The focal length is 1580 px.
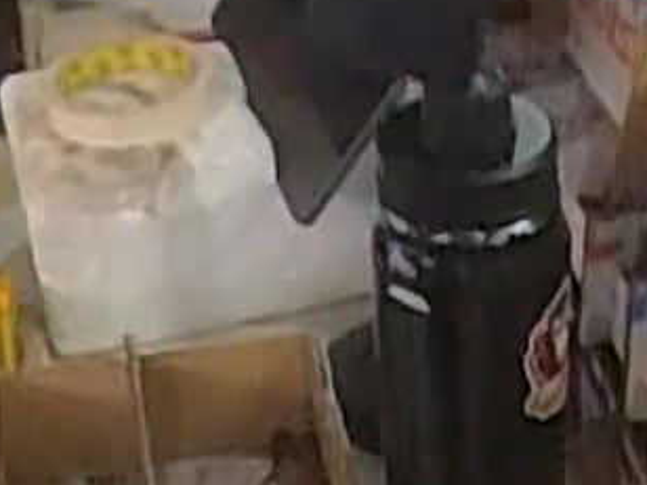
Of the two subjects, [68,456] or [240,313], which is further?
[240,313]

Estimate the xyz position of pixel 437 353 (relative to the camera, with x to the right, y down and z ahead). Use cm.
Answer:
(4.9, 4.7, 67.0)

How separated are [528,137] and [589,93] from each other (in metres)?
0.247

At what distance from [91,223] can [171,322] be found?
9.3 cm

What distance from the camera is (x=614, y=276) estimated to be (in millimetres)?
706

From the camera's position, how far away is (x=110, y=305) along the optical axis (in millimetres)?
953

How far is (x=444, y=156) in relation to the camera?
553mm

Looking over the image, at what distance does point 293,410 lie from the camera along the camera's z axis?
0.798 meters

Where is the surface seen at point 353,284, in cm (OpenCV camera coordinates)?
(1.8, 2.5, 92.5)

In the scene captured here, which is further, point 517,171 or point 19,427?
point 19,427

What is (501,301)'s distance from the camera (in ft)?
2.037

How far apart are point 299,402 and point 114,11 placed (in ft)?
2.317

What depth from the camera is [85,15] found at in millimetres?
1415

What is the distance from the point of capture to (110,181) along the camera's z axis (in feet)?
2.811

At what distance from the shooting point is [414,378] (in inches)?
27.52

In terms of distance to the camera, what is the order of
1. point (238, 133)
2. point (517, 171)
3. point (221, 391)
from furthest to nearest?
1. point (238, 133)
2. point (221, 391)
3. point (517, 171)

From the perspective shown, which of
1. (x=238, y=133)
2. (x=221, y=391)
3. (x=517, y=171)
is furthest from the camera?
(x=238, y=133)

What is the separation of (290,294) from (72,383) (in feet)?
0.572

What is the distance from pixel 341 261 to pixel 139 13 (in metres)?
0.515

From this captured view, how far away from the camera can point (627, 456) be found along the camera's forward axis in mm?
702

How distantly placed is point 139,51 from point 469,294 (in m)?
0.371

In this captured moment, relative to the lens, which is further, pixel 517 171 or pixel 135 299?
pixel 135 299

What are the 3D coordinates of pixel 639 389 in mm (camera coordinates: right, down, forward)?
(136, 63, 671)
